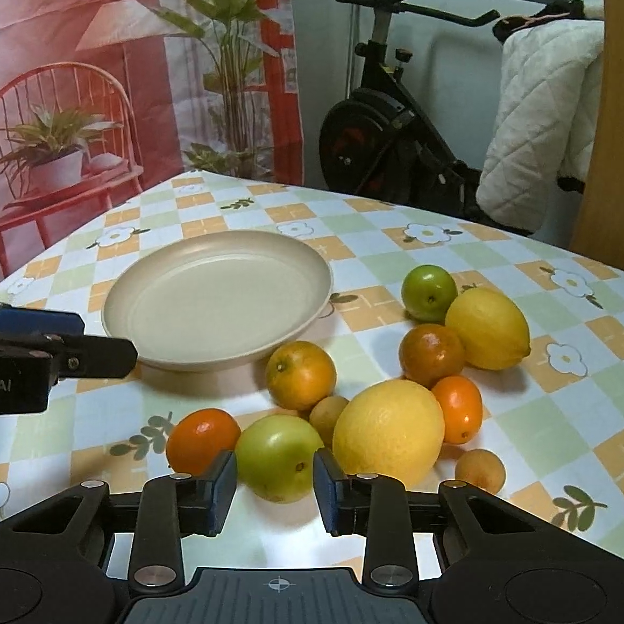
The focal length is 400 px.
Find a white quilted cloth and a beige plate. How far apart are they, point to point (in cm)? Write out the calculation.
White quilted cloth: at (530, 113), depth ~ 55.9 cm
Beige plate: at (207, 302), depth ~ 35.2 cm
Offset across the image ~ 71.6 cm
Depth offset = 55.9 - 35.2 = 20.7 cm
Distance = sqrt(offset across the image**2 + depth offset**2) = sqrt(71.6**2 + 20.7**2) = 74.5 cm
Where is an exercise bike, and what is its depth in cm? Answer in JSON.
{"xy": [383, 149], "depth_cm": 117.4}
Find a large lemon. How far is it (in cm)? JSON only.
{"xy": [389, 431], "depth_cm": 18.6}
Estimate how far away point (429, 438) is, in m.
0.18
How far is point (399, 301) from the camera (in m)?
0.35
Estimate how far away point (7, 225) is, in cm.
84.2
